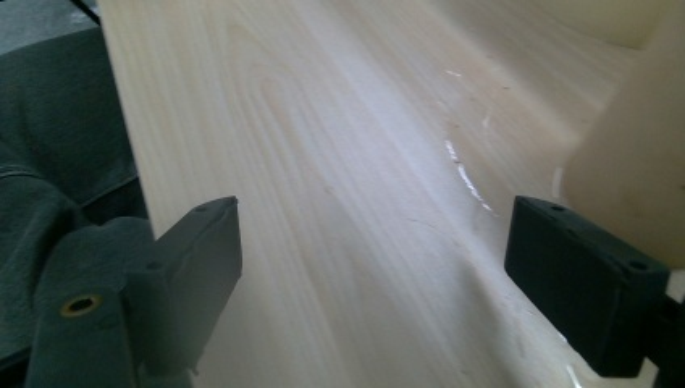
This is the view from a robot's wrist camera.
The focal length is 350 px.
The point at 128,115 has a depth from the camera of 182 mm.
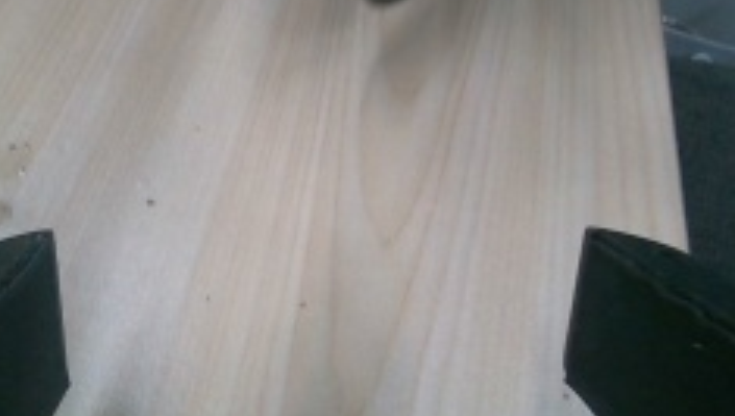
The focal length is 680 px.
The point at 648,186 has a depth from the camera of 183 mm.
